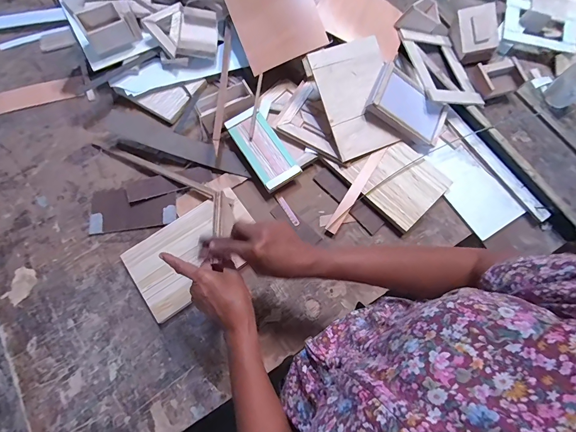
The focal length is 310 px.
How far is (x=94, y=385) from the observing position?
50.6 centimetres

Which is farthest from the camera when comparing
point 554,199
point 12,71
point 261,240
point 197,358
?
point 12,71

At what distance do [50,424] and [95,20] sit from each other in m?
0.763

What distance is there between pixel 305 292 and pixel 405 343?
31.6cm

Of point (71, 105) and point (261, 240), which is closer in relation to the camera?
point (261, 240)

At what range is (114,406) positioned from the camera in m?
0.496

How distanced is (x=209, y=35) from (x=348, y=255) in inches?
23.22

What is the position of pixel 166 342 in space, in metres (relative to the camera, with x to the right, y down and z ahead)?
(-0.209, 0.219, 0.531)

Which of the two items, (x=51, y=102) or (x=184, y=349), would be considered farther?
(x=51, y=102)

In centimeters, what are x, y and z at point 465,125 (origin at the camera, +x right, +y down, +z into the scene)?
(37.1, -19.0, 64.2)

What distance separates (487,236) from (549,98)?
359 millimetres

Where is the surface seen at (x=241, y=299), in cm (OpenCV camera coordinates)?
(-6.0, 10.8, 39.4)

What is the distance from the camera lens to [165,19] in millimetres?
654

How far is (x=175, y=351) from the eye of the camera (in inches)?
20.66

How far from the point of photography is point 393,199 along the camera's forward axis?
1.934 ft

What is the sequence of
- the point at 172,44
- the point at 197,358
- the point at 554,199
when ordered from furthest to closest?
the point at 172,44 → the point at 554,199 → the point at 197,358

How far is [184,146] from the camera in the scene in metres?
0.626

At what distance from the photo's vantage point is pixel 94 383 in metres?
0.507

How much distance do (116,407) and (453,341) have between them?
0.528m

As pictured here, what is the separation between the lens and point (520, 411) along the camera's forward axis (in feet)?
0.572

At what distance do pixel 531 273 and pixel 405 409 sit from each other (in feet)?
0.583

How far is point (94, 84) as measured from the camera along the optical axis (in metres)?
0.687

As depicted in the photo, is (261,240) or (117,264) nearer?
(261,240)
